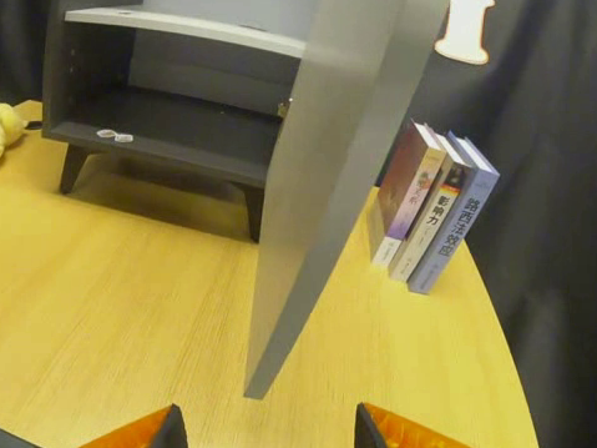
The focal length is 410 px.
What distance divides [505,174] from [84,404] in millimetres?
1151

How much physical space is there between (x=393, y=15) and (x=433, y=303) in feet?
1.833

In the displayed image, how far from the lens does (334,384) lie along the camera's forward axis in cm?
41.1

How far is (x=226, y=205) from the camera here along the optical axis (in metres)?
0.653

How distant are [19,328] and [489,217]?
114.1cm

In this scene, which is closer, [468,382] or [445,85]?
[468,382]

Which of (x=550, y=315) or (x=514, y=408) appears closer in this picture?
(x=514, y=408)

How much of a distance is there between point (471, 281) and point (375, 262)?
202 millimetres

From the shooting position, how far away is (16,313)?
347mm

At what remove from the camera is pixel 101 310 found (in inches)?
15.70

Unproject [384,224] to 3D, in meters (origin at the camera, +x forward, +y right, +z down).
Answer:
(0.644, 0.142, 0.000)

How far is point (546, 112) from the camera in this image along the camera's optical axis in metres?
0.930

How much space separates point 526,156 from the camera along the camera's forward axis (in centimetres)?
98.6

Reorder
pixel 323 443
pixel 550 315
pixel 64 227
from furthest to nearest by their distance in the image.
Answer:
pixel 550 315 → pixel 64 227 → pixel 323 443

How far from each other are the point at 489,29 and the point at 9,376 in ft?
4.419

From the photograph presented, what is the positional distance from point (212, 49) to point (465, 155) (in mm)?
536

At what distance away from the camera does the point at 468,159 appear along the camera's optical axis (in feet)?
1.725

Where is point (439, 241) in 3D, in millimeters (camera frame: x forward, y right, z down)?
(560, 207, 28)

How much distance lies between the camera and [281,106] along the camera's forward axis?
78.6cm

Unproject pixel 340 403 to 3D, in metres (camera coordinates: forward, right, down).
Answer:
(0.390, 0.048, 0.219)

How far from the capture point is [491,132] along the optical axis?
109.0cm

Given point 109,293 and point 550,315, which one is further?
point 550,315

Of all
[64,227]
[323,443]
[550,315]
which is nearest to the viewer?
[323,443]
